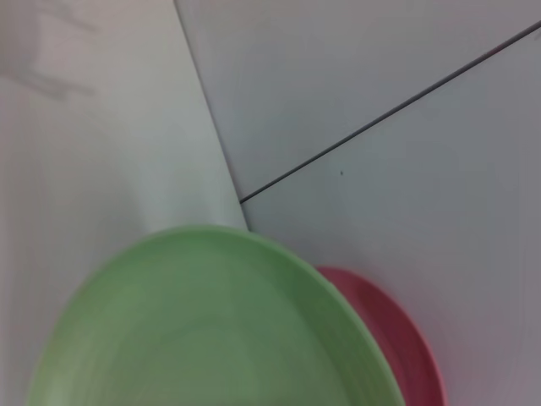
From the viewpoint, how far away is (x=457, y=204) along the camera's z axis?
0.378 meters

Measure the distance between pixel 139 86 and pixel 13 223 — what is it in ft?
0.635

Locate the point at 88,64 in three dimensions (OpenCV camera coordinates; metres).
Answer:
(-0.175, -0.130, 0.480)

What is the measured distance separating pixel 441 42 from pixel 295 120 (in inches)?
5.88

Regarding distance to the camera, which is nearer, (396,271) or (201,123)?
(396,271)

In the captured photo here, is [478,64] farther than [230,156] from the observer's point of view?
No

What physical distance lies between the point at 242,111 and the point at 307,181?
109 mm

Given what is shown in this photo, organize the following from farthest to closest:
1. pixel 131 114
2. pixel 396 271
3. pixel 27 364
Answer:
pixel 131 114 > pixel 396 271 > pixel 27 364

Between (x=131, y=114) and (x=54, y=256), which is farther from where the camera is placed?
(x=131, y=114)

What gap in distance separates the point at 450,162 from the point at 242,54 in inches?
9.51

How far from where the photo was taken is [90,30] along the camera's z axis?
49.6 cm

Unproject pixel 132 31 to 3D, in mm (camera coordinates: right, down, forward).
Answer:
(-148, -177, 531)

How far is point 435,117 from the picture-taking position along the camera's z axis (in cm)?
38.1

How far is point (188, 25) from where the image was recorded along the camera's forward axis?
1.859ft

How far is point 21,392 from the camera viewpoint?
345 mm

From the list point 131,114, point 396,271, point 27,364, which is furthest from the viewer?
point 131,114

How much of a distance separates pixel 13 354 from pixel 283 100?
0.990 feet

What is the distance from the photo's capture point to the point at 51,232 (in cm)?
39.9

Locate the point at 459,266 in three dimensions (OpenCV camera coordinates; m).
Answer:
(0.136, 0.047, 0.383)

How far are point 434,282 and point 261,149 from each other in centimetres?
21.2

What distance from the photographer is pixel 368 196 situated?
1.408 ft

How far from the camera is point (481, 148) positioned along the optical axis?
362 mm

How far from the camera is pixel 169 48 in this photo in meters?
0.556
